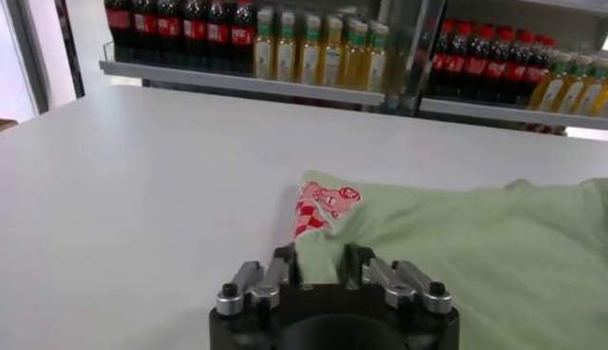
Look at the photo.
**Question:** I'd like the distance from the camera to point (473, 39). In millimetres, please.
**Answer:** Roughly 1013 mm from the viewpoint.

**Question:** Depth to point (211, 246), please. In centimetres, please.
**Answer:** The camera is 23.4 cm from point (211, 246).

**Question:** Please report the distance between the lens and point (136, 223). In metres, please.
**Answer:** About 0.244 m.

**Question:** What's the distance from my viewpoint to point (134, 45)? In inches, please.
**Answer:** Depth: 37.5 in.

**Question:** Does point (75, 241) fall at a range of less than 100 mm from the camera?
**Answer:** no

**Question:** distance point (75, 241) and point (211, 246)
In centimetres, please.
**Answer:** Best guess: 9.4 cm.

